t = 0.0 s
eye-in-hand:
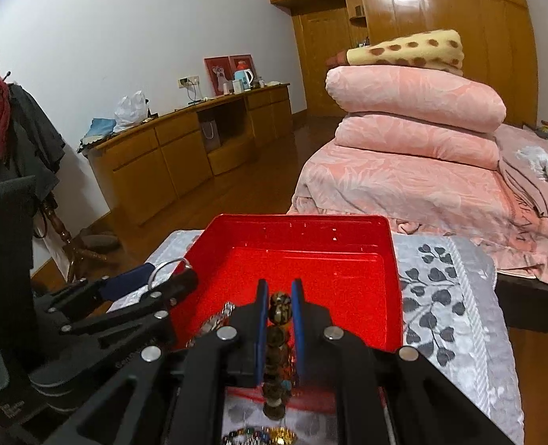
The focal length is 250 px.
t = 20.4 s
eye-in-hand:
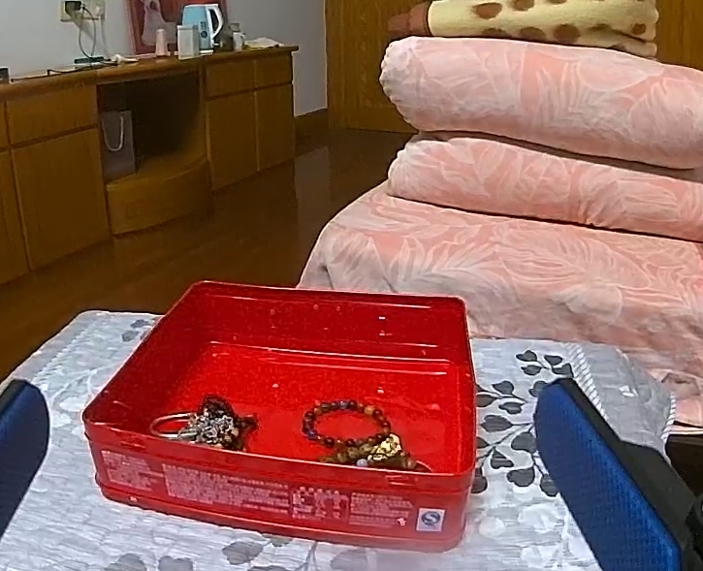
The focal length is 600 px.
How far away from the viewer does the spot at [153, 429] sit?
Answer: 44.0 cm
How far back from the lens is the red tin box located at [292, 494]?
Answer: 33.7 cm
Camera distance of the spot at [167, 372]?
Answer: 47.6 cm
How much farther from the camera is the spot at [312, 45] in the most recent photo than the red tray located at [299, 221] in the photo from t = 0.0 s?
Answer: 355.9 cm
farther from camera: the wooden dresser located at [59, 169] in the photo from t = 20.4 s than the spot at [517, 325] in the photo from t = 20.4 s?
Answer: yes
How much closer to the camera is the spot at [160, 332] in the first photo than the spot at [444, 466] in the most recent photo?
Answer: 31.7 cm
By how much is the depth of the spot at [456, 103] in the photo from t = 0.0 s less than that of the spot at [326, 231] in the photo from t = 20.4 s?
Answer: 48.9 cm
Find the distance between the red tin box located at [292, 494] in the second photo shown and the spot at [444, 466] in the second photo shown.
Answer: 13.1 cm
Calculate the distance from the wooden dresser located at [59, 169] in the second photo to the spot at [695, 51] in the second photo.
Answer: 315.1 cm
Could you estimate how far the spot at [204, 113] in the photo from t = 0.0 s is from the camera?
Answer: 182.6 cm
